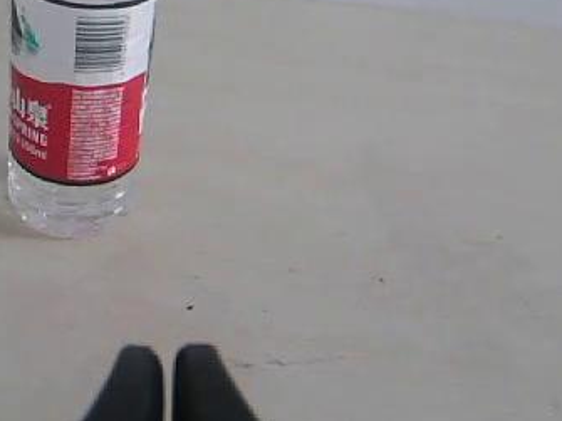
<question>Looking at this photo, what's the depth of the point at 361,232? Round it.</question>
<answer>roughly 44 centimeters</answer>
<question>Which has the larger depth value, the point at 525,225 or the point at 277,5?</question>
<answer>the point at 277,5</answer>
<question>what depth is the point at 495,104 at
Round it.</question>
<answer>roughly 58 centimeters</answer>
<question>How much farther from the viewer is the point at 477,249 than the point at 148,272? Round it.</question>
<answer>roughly 6 centimeters</answer>
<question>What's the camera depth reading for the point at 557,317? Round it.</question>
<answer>roughly 41 centimeters</answer>
